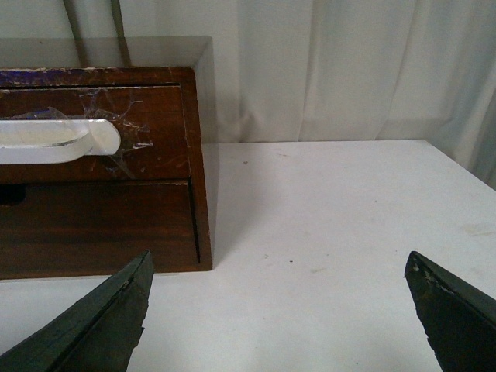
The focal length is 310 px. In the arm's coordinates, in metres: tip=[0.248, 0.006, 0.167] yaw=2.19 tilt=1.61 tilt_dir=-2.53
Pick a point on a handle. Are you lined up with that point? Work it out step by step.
Handle: pixel (52, 146)
Where the gripper would land, going straight down: below the image
Error right in the image ≈ -0.145 m
Error up in the image ≈ 0.126 m
Image right, in the arm's axes = (cos(yaw), sin(yaw)) = (cos(2.19), sin(2.19)) = (-0.580, 0.814)
Image up, in the arm's axes = (-sin(yaw), cos(yaw)) = (-0.814, -0.580)
Move = error right × image right + error up × image up = -0.145 × (-0.580, 0.814) + 0.126 × (-0.814, -0.580) = (-0.018, -0.191) m
Goal = tip + move = (0.248, 0.006) + (-0.018, -0.191) = (0.230, -0.185) m
Distance to move = √((-0.018)² + (-0.191)²) = 0.192 m
Lined up (within 0.02 m)? 0.192 ≥ 0.02, so no
